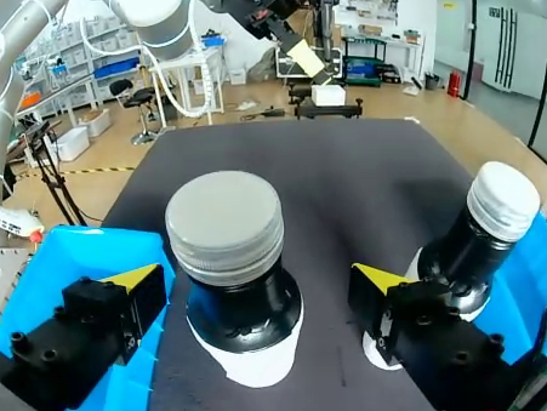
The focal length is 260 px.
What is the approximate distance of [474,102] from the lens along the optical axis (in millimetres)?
2803

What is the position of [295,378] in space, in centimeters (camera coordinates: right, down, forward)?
(2.0, 16.0, 19.5)

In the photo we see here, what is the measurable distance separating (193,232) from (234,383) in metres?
0.195

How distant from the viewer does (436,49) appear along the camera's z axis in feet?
10.800

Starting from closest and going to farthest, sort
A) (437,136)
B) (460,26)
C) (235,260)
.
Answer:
(235,260), (437,136), (460,26)

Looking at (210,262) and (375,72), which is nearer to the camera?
(210,262)

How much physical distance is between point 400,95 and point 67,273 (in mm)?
3793

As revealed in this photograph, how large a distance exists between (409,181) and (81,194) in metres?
2.112

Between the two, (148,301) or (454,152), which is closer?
(148,301)

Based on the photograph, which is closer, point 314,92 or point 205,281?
point 205,281

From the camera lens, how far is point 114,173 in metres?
1.791

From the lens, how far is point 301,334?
0.759ft

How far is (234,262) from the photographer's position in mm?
74

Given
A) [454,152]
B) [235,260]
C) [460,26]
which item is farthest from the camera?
[460,26]

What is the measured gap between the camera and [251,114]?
2566mm

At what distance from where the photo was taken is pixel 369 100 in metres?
2.831

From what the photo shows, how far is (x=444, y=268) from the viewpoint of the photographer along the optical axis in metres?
0.117

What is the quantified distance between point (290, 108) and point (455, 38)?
3228 millimetres

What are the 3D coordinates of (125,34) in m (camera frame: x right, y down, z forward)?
(-2.373, -2.660, 2.896)

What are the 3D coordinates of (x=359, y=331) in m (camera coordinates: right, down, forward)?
(0.086, 0.129, 0.227)

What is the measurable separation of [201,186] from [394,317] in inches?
3.09

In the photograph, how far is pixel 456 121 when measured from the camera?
7.791 feet
